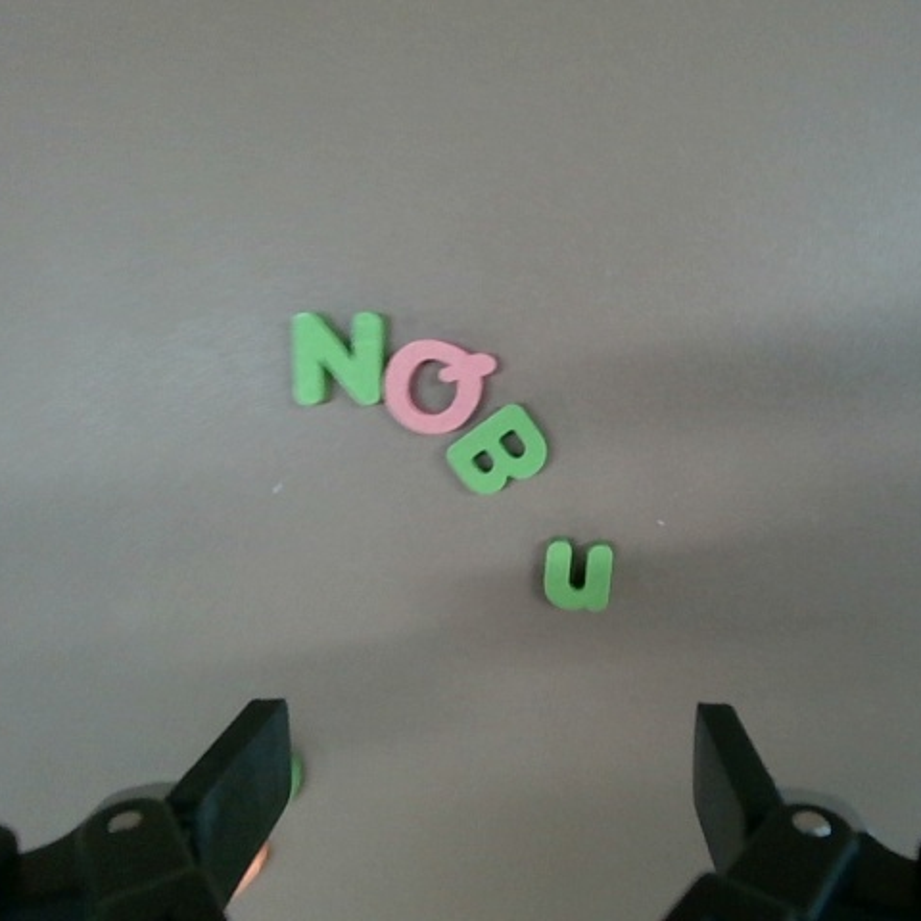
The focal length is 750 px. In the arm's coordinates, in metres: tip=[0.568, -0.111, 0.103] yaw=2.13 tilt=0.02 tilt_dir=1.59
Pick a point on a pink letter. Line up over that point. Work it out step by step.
Pink letter: at (430, 388)
Where the gripper would land: (505, 611)
Offset right in the image ≈ -0.025 m
Offset up in the image ≈ 0.081 m
Image right, in the arm's axes = (cos(yaw), sin(yaw)) = (cos(2.13), sin(2.13)) = (-0.531, 0.848)
Image up, in the arm's axes = (-sin(yaw), cos(yaw)) = (-0.848, -0.531)
Move = offset right × image right + offset up × image up = -0.025 × (-0.531, 0.848) + 0.081 × (-0.848, -0.531) = (-0.055, -0.064) m
Goal = tip + move = (0.568, -0.111) + (-0.055, -0.064) = (0.513, -0.175) m
Distance to move = √((-0.055)² + (-0.064)²) = 0.084 m
Already lined up (within 0.02 m)? 0.084 ≥ 0.02, so no
